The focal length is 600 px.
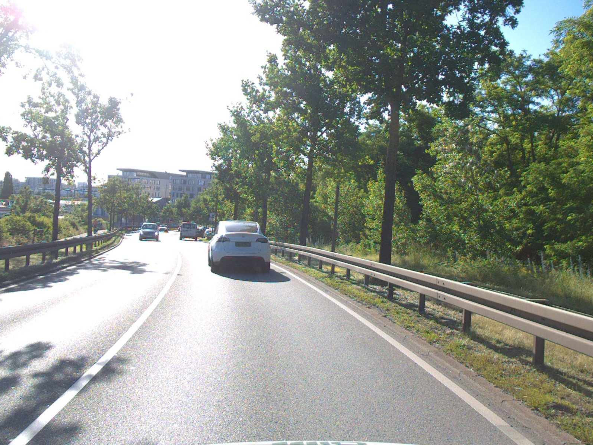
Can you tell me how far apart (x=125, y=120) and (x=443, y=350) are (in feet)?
114

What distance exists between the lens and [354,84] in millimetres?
14913

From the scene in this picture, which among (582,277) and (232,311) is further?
(582,277)

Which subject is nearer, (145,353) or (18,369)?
(18,369)

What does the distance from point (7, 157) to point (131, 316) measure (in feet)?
55.2

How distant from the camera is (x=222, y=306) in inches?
433

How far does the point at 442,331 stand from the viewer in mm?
8203

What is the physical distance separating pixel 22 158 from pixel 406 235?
1808 centimetres

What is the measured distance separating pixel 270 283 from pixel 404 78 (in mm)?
6059

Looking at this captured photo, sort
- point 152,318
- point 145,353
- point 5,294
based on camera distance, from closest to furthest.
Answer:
1. point 145,353
2. point 152,318
3. point 5,294

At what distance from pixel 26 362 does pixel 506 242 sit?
986 inches

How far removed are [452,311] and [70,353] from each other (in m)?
6.57

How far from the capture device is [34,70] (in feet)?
52.1

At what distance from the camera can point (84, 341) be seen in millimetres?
7707

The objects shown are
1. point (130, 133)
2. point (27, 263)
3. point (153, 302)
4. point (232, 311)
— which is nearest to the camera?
point (232, 311)

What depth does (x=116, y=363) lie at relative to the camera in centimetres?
650

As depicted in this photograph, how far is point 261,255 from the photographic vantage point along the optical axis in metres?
18.3

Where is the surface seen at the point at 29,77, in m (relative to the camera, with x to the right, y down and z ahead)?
(-7.08, -3.67, 15.76)

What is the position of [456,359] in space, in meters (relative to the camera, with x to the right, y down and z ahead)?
(1.76, 1.44, 6.62)

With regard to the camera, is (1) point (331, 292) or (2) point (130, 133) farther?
(2) point (130, 133)

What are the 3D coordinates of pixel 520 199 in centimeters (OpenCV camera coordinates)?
(1009, -98, 2714)

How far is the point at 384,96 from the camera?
47.8 feet

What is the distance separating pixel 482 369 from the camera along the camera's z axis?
6110mm
